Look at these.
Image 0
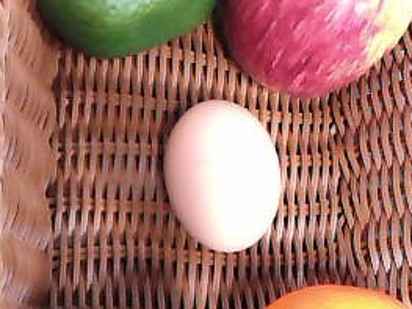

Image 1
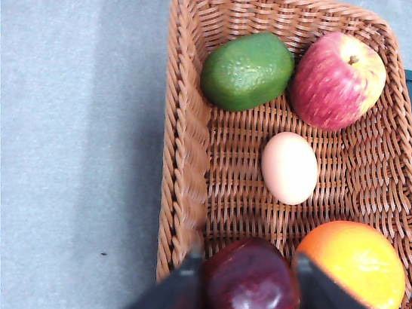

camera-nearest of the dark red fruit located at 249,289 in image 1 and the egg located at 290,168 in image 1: the dark red fruit
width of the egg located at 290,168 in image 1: 4.3 cm
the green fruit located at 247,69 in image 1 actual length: 8.0 cm
